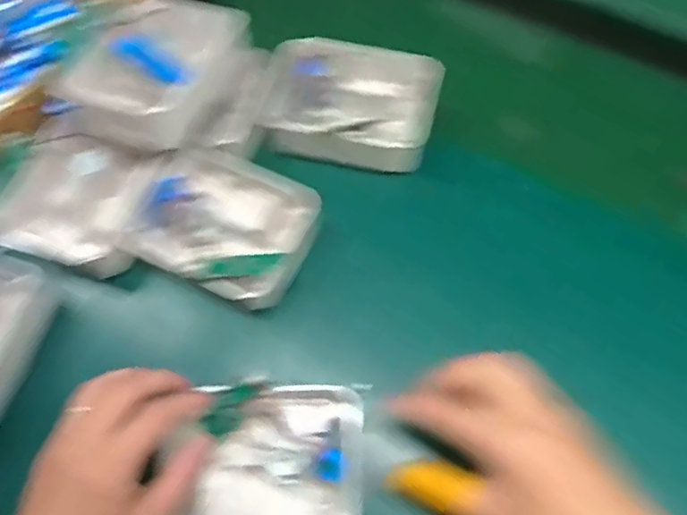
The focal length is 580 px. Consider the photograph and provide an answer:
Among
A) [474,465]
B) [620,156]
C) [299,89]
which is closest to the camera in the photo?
[474,465]

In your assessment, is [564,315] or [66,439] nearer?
[66,439]

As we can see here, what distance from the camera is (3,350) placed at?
449mm

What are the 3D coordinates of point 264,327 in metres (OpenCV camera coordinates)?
(-0.089, 0.079, 0.648)

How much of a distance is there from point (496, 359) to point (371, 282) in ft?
1.107

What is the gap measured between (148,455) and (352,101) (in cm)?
31.8

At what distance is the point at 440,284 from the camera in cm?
67.3

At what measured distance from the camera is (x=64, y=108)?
0.472 meters

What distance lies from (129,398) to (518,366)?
0.238m

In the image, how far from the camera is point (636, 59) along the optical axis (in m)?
0.581

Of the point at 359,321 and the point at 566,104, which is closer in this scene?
the point at 566,104

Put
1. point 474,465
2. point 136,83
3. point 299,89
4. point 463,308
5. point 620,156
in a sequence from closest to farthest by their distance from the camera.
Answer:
point 474,465, point 136,83, point 299,89, point 620,156, point 463,308

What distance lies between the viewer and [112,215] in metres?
0.485

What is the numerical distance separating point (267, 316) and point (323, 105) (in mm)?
257

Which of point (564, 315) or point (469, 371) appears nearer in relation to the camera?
point (469, 371)

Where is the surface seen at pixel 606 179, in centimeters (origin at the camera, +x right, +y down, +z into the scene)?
(28.0, -8.3, 61.4)

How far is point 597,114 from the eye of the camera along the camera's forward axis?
1.990ft

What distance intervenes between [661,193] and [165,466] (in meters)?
0.529

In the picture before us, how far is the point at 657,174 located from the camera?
0.590 meters

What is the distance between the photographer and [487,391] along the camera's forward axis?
1.099ft

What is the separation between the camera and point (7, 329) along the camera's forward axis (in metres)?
0.447

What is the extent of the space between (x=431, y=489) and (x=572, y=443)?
3.30 inches

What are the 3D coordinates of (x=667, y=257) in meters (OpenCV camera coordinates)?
(0.328, 0.000, 0.584)
